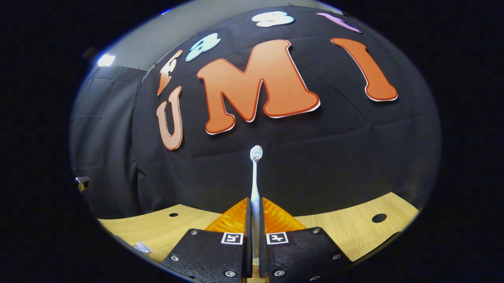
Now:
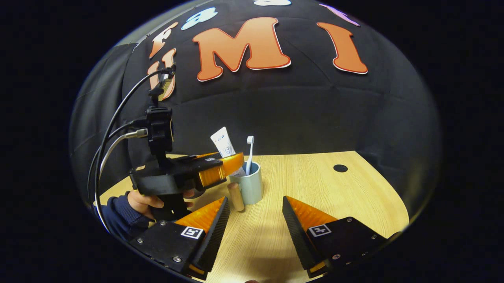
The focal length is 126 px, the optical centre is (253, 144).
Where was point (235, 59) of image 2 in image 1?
[249, 104]
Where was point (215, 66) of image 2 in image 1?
[226, 114]
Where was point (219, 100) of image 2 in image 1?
[235, 159]
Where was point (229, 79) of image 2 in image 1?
[244, 133]
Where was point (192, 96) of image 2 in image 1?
[202, 151]
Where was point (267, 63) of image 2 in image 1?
[291, 106]
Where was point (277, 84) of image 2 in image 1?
[307, 136]
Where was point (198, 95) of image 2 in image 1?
[209, 151]
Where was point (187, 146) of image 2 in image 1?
[200, 204]
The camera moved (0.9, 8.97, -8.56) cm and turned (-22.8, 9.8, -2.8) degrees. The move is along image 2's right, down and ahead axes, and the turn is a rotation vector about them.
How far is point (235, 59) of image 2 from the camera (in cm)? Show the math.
Same point in image 1: (249, 104)
Lens distortion: too large to triangulate
Estimated depth ≈ 33.5 cm
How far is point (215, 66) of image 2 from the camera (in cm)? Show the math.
Same point in image 1: (226, 114)
Lens distortion: too large to triangulate
Estimated depth ≈ 36.0 cm
